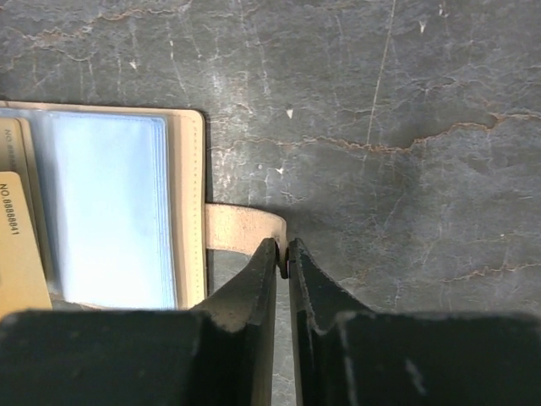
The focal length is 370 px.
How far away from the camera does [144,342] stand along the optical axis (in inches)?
1.29

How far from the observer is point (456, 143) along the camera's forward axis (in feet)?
0.441

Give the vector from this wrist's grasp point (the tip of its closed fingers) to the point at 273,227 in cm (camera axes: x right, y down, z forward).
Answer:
(-0.4, -0.7, 1.1)

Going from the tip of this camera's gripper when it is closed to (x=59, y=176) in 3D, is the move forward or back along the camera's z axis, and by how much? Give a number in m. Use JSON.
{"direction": "forward", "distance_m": 0.026}

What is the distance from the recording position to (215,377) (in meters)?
0.045

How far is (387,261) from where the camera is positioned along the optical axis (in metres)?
0.153

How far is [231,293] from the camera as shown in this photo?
0.089 meters

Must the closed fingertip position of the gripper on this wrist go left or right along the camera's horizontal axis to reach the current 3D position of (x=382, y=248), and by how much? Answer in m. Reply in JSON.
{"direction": "right", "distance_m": 0.042}

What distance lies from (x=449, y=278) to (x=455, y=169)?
0.150 ft

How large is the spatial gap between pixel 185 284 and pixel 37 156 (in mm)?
93

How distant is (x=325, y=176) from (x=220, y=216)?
1.98 inches

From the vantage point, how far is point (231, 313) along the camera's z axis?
0.076 metres

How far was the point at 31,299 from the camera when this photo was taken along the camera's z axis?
185mm

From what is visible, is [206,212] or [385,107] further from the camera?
[206,212]

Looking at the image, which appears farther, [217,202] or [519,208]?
[217,202]

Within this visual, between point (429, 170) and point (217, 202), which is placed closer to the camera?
point (429, 170)

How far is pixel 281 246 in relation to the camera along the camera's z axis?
0.525ft

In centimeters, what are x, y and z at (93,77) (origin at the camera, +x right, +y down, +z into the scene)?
(-7.9, -5.6, 16.7)

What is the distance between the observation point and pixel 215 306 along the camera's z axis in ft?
0.263

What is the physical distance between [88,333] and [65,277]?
181 millimetres

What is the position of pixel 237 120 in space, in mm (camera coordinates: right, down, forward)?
(-14, -35, 155)

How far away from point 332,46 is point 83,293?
16.7 cm

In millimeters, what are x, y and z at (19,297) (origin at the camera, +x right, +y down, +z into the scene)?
(-122, 46, 181)

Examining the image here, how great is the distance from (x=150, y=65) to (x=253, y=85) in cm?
4.7

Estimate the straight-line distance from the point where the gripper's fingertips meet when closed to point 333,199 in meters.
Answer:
0.029
